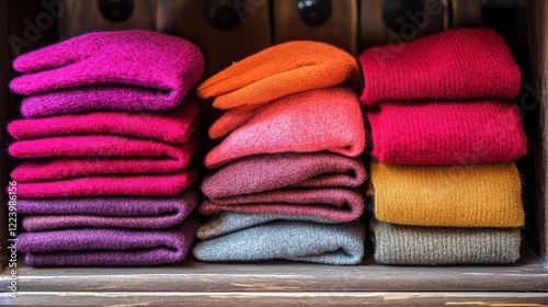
Input: Roughly how long would you say the grey wool folded fabric seen at 278,239 is? Answer in metres.
Output: approximately 0.2 meters
Input: Estimate depth: the stack of folded knitwear seen at 106,149. Answer in metres.
Output: approximately 1.3 meters
Input: What's the distance to the magenta folded sweater seen at 110,185 from the camera position? Answer in metres.
Output: approximately 1.3 meters
